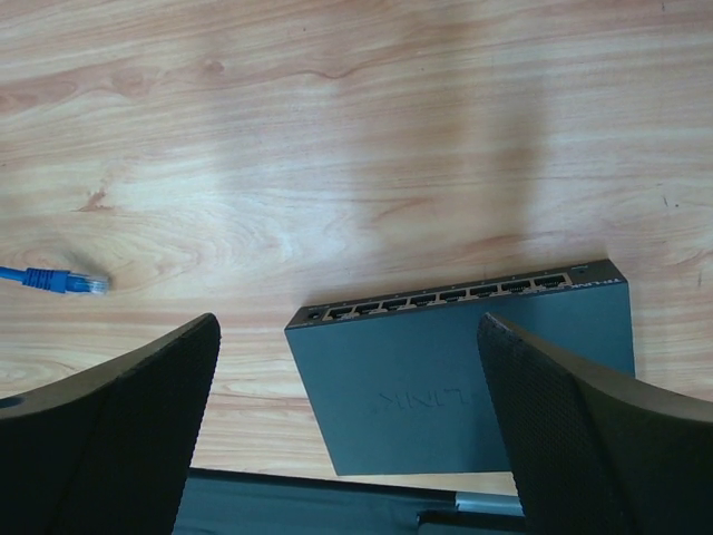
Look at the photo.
How far is the point at x=679, y=273 from where the picture was taken? 192 millimeters.
depth from camera for the point at x=491, y=489 265 millimeters.
i need the depth for the point at x=441, y=456 231 millimeters.
nearer the camera? the point at x=640, y=506 or the point at x=547, y=124 The point at x=640, y=506.
Give the depth of the point at x=623, y=264 relative to the camera. 196 millimeters.
What's the distance from my viewpoint to the point at x=472, y=300? 198 millimeters.
I'm wondering how far the point at x=472, y=300 is from the point at x=491, y=489. 144 millimeters.
